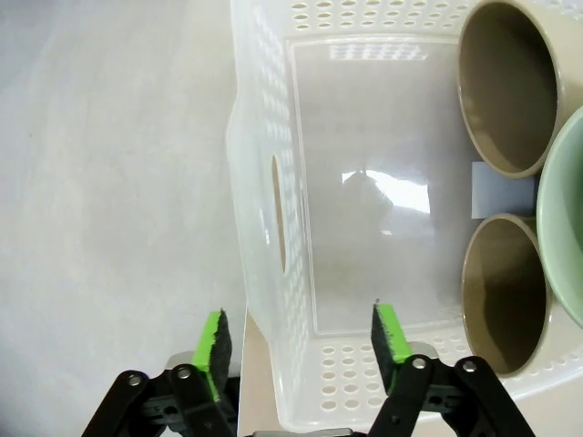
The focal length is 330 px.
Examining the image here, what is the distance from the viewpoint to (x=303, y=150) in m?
0.215

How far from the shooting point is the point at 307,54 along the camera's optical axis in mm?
207

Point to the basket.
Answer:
(272, 300)

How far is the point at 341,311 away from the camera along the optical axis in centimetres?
23.7

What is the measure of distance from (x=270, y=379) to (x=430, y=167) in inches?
7.57

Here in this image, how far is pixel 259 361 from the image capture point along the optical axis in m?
0.227

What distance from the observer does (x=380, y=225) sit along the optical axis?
22.1cm

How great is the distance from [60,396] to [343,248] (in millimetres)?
699

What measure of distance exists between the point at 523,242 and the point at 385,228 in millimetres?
101

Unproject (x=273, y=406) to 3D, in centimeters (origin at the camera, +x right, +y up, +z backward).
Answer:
(-1.4, -14.6, -23.5)

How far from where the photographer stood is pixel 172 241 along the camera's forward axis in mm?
357

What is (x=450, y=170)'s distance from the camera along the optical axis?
0.209m

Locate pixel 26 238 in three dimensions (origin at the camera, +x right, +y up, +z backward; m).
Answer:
(-0.434, -0.024, -0.418)

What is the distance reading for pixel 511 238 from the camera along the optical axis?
190 millimetres

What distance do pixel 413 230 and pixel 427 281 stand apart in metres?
0.041
